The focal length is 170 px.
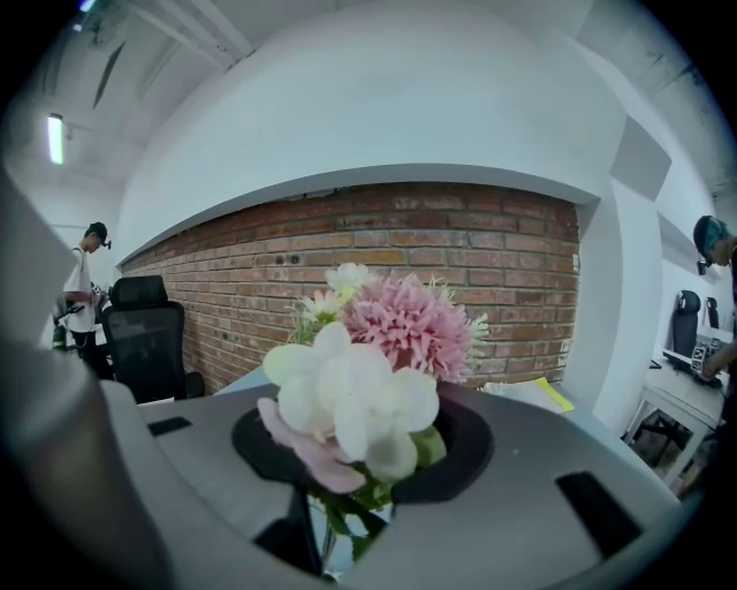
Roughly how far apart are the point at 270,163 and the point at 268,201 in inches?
5.92

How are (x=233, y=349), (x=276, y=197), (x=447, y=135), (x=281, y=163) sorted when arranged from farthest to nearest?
(x=233, y=349) → (x=276, y=197) → (x=281, y=163) → (x=447, y=135)

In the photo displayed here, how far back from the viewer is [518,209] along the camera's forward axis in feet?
1.425

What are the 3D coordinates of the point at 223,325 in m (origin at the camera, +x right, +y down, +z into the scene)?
(-0.718, 0.184, 0.725)

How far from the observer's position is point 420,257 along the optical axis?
51.9 cm

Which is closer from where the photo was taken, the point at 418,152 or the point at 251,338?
the point at 418,152

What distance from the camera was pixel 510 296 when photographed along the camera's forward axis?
46.3 cm

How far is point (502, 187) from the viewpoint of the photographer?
0.439m

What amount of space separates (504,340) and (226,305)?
45.97 inches

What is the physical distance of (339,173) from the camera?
16.84 inches

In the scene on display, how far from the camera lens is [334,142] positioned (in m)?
0.407

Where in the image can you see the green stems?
(346, 526)

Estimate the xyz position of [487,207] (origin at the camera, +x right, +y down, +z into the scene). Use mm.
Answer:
(387, -259, 460)

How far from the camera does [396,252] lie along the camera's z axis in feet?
1.751

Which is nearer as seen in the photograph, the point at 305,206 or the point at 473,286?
the point at 473,286

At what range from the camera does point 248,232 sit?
0.652 metres

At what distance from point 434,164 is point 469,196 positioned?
0.618 feet

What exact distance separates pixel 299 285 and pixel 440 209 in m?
0.544
